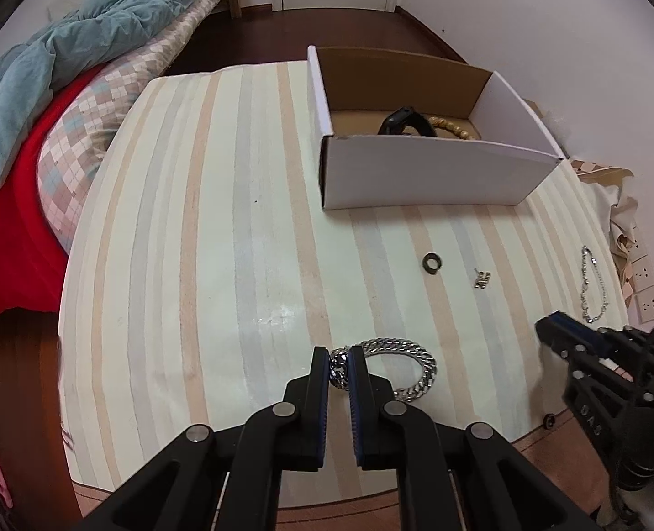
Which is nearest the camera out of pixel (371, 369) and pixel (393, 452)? pixel (393, 452)
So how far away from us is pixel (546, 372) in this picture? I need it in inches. 6.0
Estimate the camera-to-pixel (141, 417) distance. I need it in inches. 5.2
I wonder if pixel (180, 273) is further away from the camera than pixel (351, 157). Yes.
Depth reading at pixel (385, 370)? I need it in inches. 6.1
